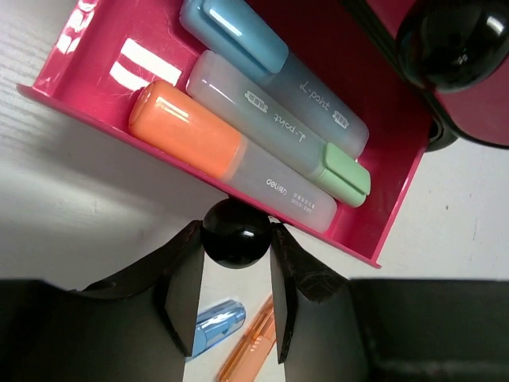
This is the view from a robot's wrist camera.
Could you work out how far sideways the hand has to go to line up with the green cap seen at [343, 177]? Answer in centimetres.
I'd say 5.8 centimetres to the right.
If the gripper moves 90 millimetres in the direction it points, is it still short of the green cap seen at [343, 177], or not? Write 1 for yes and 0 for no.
0
